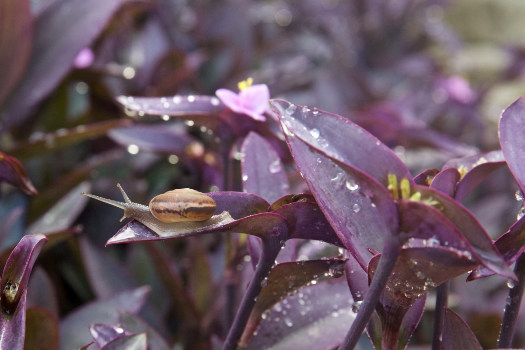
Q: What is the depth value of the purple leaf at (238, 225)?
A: approx. 13.6 cm
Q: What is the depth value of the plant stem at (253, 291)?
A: approx. 15.2 cm
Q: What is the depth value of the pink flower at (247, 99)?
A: approx. 19.2 cm
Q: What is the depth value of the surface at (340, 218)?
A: approx. 14.3 cm
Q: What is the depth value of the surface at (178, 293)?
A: approx. 23.3 cm
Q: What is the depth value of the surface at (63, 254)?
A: approx. 26.0 cm
